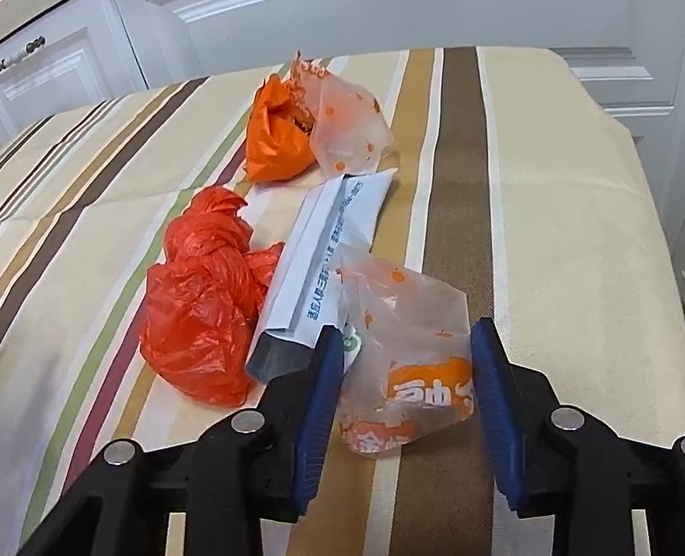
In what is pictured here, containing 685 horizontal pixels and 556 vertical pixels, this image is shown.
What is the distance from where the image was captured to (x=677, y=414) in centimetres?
11.2

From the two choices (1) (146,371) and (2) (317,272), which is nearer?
(2) (317,272)

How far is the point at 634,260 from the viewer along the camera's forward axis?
0.516ft

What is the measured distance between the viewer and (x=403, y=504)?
0.405 ft

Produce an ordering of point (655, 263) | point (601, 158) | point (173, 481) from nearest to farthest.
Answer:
point (173, 481)
point (655, 263)
point (601, 158)

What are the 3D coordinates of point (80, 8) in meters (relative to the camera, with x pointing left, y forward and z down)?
(0.382, 0.446, -0.351)

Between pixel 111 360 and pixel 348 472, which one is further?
pixel 111 360

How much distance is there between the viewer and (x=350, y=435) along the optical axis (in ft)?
0.42

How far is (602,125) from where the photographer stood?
0.23 metres

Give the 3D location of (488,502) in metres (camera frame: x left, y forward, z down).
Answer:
(-0.041, 0.116, 0.070)

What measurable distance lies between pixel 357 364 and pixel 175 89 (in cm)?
44.3

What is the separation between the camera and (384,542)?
0.382 feet

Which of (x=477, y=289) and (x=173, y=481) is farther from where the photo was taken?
(x=477, y=289)

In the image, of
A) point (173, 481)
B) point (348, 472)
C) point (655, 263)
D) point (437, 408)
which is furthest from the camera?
point (655, 263)

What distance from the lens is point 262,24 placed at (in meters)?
0.48

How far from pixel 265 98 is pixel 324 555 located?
224 millimetres

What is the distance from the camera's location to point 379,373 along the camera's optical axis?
11.6cm

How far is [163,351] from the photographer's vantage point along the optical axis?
5.86 inches

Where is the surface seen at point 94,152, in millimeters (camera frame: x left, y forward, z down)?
(253, 379, -116)

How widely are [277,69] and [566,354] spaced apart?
1.247 ft

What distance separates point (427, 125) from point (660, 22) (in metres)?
0.45

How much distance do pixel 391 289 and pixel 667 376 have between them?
0.10 metres

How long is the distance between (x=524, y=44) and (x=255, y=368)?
1.709ft
